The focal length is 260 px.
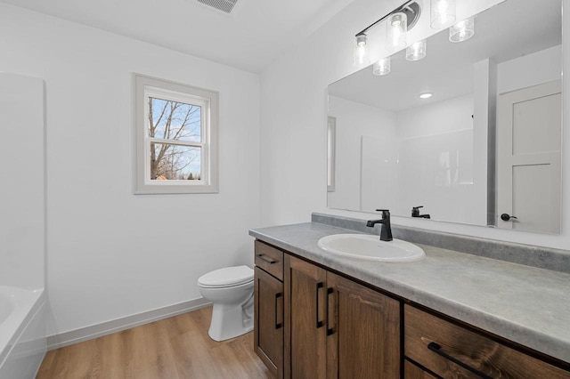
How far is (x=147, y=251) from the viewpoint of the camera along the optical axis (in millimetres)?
2342

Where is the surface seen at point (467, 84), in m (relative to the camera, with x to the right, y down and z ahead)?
(0.85, -0.49, 1.22)

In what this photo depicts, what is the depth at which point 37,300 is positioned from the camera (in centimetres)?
177

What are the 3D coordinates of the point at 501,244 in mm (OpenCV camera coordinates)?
(875, 221, 1057)

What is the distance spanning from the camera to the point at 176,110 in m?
2.60

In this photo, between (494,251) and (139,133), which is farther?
(139,133)

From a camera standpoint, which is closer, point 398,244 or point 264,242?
point 398,244

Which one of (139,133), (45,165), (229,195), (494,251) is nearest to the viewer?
(494,251)

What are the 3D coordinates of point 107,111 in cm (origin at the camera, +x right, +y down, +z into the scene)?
(-146, -64, 215)

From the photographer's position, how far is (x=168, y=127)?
2566 mm

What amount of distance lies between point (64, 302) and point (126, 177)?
1.05 m

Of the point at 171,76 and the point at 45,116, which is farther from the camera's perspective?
the point at 171,76

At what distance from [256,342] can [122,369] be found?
3.01ft

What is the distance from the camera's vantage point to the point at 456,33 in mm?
1223

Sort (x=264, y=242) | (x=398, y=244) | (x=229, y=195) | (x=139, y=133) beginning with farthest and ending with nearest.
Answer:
(x=229, y=195) > (x=139, y=133) > (x=264, y=242) > (x=398, y=244)

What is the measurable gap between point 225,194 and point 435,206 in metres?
1.98

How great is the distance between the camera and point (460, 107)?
4.10ft

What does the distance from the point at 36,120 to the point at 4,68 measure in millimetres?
396

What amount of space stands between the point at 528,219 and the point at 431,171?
0.46m

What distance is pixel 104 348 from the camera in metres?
1.97

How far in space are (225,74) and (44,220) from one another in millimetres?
1999

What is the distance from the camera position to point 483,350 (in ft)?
2.11

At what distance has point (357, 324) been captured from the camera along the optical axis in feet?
3.23
